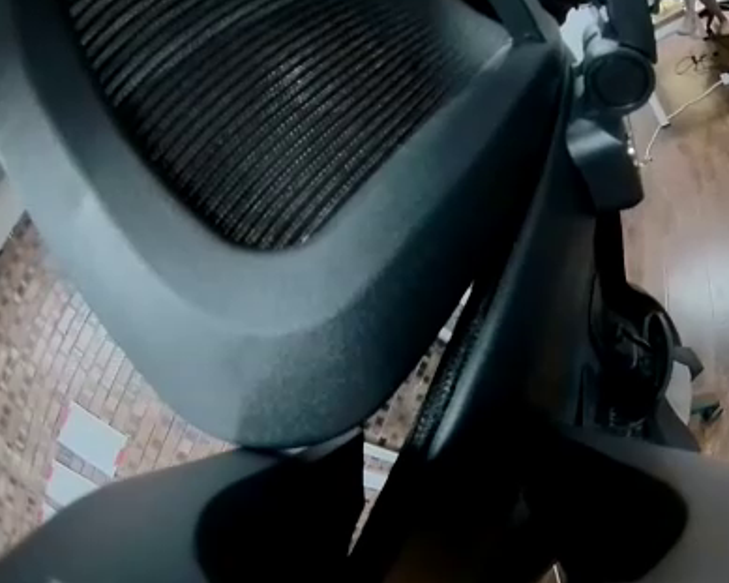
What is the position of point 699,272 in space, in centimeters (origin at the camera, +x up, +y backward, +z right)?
(6.1, -54.5, 114.6)

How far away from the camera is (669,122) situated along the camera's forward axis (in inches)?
33.50

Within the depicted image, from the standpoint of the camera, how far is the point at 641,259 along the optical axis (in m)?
0.798

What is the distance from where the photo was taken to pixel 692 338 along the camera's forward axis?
0.507m

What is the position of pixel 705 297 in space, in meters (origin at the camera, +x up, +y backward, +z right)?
(-0.028, -0.503, 1.099)

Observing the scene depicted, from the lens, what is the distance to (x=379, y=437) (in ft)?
4.407

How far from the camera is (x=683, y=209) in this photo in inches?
26.58

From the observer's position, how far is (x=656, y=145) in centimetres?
90.3

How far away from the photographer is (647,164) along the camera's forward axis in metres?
0.929

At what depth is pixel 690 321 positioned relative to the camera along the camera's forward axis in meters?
0.532

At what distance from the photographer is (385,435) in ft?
4.406
